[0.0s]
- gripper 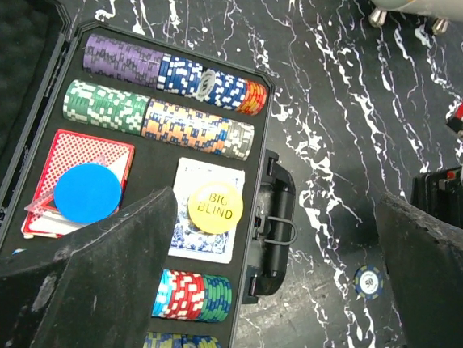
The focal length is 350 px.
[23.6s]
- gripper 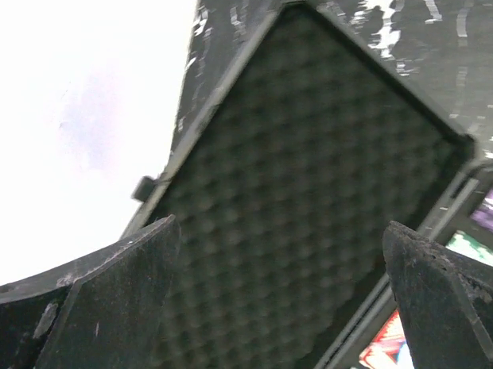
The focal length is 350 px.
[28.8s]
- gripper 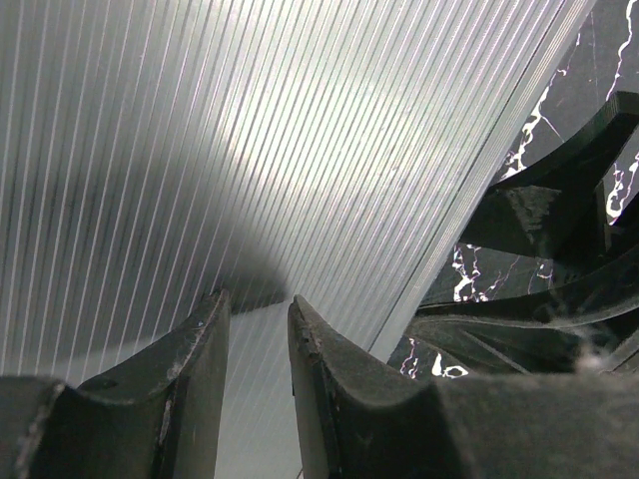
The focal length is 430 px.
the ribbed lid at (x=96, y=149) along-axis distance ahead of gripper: 0.8 cm
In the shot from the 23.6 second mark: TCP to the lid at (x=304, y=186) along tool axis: 9.3 cm
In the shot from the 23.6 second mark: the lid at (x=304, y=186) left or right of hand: right
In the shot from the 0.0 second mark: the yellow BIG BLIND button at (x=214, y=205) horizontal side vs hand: left
